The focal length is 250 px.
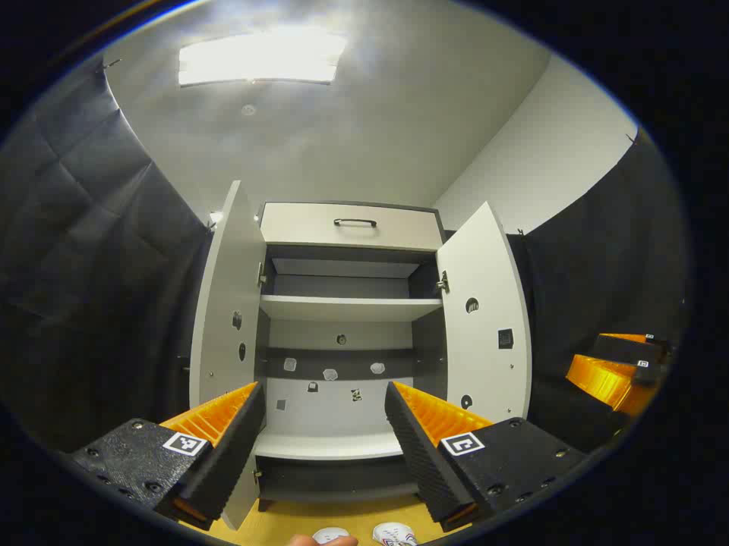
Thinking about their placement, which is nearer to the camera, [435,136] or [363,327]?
[363,327]

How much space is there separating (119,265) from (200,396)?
0.613 meters

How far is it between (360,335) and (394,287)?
0.222 m

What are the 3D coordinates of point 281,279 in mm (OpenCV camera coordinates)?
(-280, 25, 785)

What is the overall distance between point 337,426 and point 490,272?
67.9 cm

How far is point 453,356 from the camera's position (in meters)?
0.495

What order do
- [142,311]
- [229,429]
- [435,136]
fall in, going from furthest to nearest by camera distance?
[435,136], [142,311], [229,429]

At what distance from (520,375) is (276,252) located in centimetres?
63.4

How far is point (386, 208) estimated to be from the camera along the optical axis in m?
0.694

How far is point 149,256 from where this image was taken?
601 millimetres

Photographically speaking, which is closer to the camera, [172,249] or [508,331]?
[508,331]

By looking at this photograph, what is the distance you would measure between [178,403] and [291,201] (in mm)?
1033

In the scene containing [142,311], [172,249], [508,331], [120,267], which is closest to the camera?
[508,331]

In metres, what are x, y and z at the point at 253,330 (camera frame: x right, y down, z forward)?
(-0.228, 0.137, 0.454)

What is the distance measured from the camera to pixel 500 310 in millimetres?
376

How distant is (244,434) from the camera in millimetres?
86

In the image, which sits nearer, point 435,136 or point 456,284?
point 456,284

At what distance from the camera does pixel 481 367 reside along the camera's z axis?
389mm

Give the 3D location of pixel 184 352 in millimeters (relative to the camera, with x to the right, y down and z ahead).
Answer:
(-780, 407, 804)

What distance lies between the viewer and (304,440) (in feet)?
1.771

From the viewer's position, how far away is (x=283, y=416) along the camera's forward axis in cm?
61.9

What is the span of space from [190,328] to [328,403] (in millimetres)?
758

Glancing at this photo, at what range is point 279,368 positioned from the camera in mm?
687
